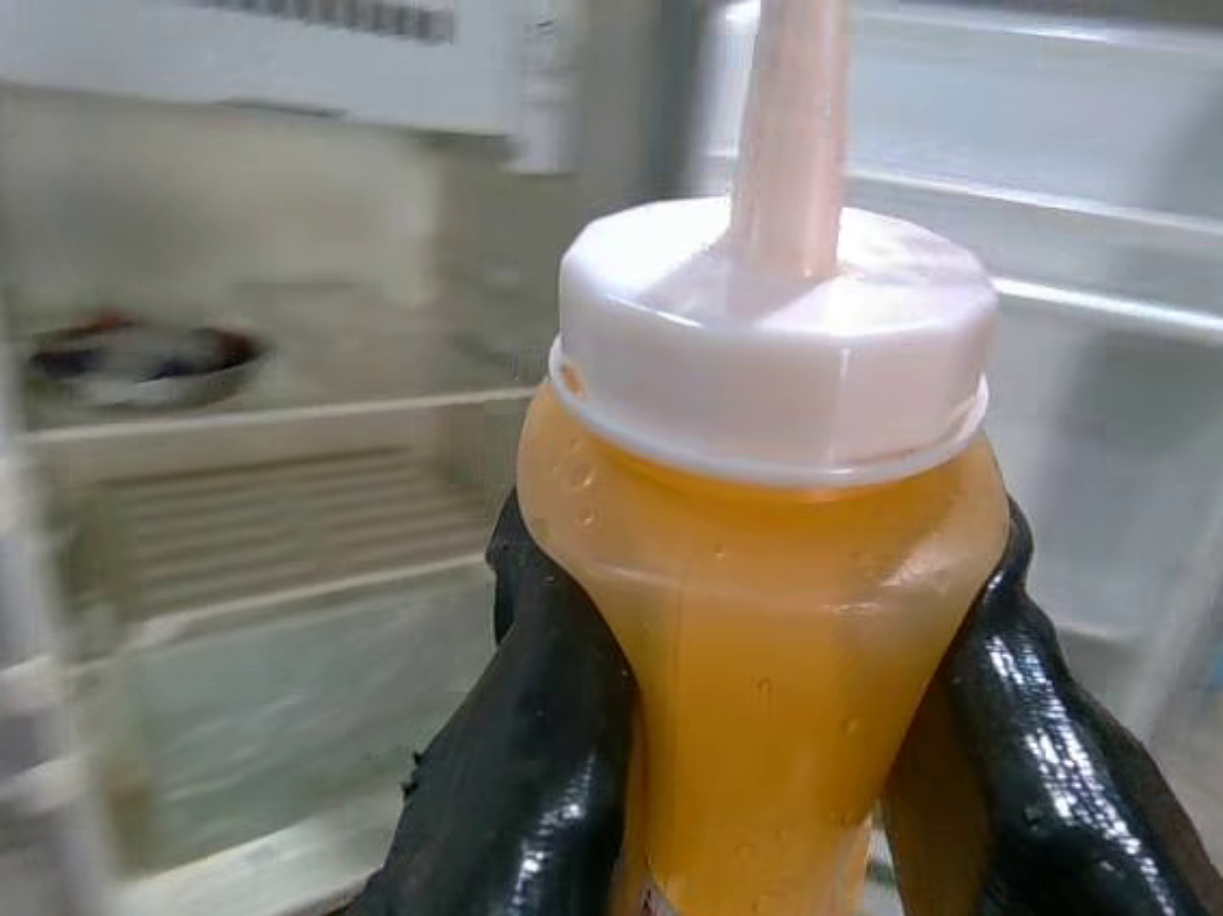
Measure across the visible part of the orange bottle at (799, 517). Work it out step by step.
Real span ≈ 3.8 cm
Edges: (532, 532), (1005, 506)
Span in the image = √((1005 − 532)² + (532 − 506)²) = 474 px
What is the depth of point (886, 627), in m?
0.06
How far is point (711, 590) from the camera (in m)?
0.06
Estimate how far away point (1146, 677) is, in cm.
55.6
